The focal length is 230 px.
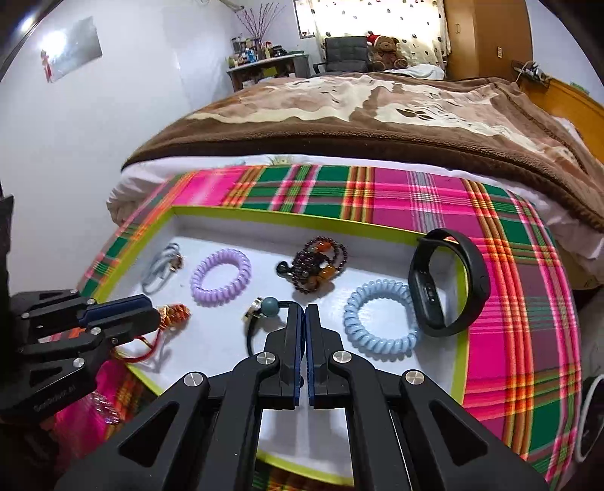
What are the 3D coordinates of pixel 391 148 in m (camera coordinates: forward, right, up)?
(0.343, 0.154, 0.178)

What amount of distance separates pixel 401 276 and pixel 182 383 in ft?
0.493

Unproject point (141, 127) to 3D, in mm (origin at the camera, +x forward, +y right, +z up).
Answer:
(1104, -1053, 837)

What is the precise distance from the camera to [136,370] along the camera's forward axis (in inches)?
4.45

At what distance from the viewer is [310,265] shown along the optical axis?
155 mm

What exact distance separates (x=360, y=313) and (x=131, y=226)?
0.329m

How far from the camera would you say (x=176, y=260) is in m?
0.201

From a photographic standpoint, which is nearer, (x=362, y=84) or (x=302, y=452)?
(x=302, y=452)

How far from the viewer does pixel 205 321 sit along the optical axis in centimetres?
16.0

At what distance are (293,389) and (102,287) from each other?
20.7cm

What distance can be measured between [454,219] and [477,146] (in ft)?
0.818

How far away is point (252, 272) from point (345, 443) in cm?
14.2

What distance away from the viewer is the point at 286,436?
0.101 metres

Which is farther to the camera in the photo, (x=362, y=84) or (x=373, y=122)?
(x=362, y=84)

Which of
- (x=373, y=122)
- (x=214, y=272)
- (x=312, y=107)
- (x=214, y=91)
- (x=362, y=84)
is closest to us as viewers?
(x=214, y=272)

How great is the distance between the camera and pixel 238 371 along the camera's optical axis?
0.071 meters

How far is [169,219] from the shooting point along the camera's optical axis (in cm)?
22.6

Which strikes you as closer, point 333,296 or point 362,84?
point 333,296

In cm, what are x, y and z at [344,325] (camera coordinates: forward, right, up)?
(14.2, 2.8, -4.6)

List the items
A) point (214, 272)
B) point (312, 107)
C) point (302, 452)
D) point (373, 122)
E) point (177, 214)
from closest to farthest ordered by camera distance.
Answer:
point (302, 452), point (214, 272), point (177, 214), point (373, 122), point (312, 107)

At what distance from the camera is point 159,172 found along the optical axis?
0.493 metres

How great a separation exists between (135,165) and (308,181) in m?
0.609

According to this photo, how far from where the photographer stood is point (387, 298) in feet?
0.487
